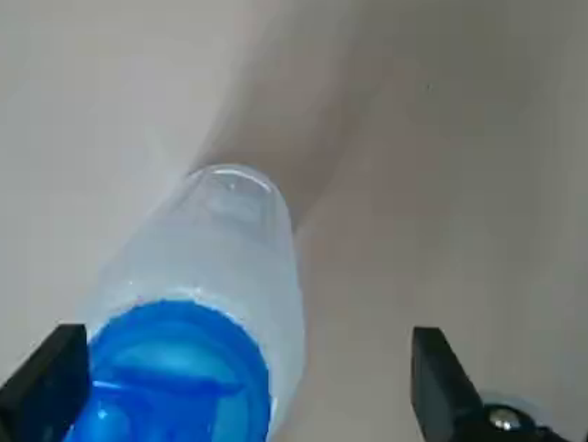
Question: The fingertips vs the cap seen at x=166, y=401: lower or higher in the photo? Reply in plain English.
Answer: The fingertips are higher in the photo.

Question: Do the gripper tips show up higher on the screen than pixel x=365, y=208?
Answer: No.

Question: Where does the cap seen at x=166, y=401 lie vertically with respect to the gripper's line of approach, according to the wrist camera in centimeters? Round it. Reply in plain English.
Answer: Relative to where the jaws point in the wrist view, the cap seen at x=166, y=401 is 2 cm down.

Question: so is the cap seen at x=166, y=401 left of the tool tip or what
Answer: yes

